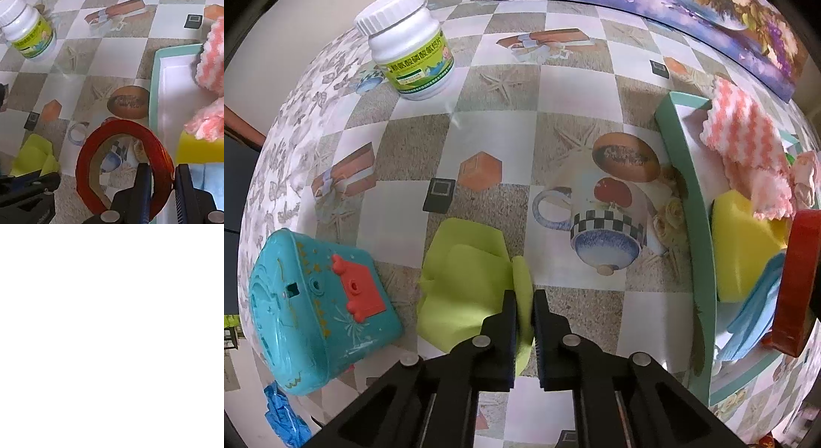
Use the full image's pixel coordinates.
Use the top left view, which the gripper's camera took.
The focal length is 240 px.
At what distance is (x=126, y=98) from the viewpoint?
267 millimetres

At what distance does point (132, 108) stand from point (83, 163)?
13.6 cm

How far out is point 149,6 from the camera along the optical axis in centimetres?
31.7

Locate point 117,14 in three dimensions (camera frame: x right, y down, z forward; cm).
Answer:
(0.5, -14.2, 33.2)

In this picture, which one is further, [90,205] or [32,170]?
[32,170]

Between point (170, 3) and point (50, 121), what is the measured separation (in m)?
0.226

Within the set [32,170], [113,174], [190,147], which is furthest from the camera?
[32,170]

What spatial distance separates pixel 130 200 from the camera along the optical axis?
91 mm

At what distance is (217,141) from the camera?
0.174 meters

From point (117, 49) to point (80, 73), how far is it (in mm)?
56

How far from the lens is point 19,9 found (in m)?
0.277

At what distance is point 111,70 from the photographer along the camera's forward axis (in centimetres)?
29.2

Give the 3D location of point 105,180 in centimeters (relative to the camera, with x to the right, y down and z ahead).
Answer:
(-0.8, 6.9, 23.8)

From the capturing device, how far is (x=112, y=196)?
0.746ft

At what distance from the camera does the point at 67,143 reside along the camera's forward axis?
0.272 m

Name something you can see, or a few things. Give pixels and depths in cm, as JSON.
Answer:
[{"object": "yellow sponge", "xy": [218, 148], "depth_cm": 17.2}, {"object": "red tape roll", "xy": [125, 127], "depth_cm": 12.9}]

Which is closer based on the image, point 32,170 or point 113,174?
point 113,174

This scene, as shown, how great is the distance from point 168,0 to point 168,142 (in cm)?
20.6
